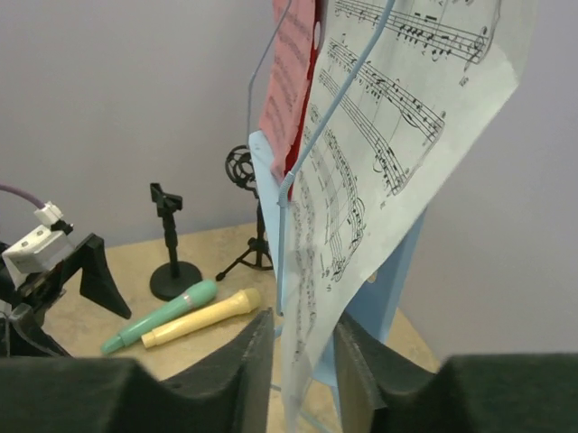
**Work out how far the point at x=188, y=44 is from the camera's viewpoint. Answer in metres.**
0.779 m

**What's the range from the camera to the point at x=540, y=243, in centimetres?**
54.1 cm

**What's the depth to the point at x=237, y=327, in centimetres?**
78.7 cm

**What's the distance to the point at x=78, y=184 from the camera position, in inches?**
33.6 in

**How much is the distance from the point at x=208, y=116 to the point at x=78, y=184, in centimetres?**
31.1 cm

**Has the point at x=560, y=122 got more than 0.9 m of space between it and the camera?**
No

